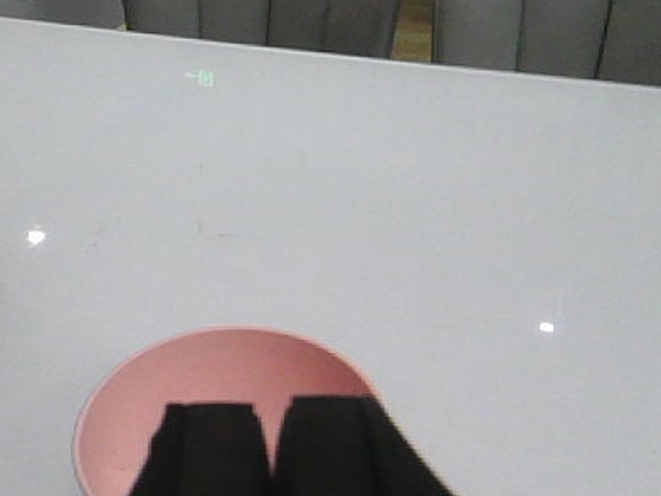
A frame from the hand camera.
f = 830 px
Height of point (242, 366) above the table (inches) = 1.6
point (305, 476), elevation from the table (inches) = 9.5
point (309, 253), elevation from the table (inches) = 0.0
